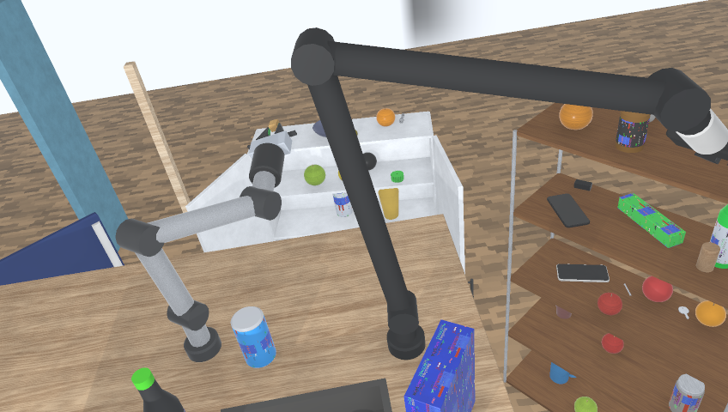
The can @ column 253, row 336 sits 106.6 cm from the camera.
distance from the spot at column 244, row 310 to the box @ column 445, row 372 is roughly 45.7 cm
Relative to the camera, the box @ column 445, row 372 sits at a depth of 82.1 cm.
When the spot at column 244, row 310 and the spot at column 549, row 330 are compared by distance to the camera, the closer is the spot at column 244, row 310.
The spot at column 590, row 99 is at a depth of 69.2 cm.
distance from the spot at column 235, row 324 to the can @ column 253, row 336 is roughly 4.4 cm
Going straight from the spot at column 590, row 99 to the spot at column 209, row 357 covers 89.5 cm.
